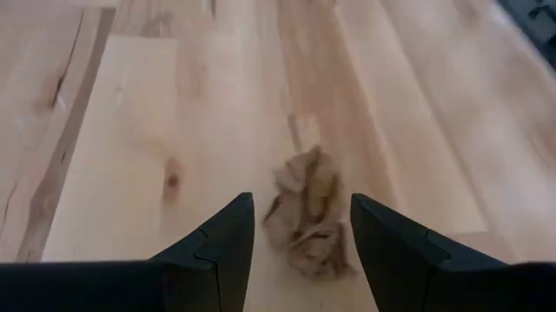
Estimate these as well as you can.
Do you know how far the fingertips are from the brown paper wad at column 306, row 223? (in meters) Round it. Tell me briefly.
0.02m.
